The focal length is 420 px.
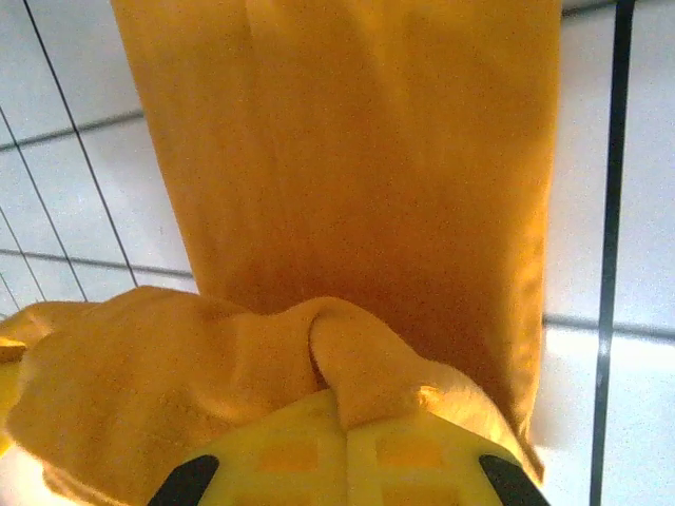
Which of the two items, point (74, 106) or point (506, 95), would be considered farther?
point (74, 106)

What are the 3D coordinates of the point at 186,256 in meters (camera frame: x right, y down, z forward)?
(-0.095, -0.001, 0.262)

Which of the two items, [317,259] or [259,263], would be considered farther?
[259,263]

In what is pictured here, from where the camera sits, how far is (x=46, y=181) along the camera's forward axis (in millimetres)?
326

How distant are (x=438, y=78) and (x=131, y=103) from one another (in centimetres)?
17.7

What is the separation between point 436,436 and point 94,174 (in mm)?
293

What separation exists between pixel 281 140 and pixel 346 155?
0.033m

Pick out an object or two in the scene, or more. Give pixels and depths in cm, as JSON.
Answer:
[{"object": "shirt", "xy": [369, 158], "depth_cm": 16.0}]

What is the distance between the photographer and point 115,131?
0.249m

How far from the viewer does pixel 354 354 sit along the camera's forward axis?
0.278 ft

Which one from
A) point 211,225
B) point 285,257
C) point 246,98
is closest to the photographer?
point 246,98

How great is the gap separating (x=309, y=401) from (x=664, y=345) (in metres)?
0.123

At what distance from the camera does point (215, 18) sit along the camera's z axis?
0.175 meters

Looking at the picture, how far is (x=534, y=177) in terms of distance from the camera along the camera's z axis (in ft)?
0.433

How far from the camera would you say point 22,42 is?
0.870 ft

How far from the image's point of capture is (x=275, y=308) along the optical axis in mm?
225

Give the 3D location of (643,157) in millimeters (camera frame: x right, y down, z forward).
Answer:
(88, -29, 118)

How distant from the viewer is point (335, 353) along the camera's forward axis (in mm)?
87
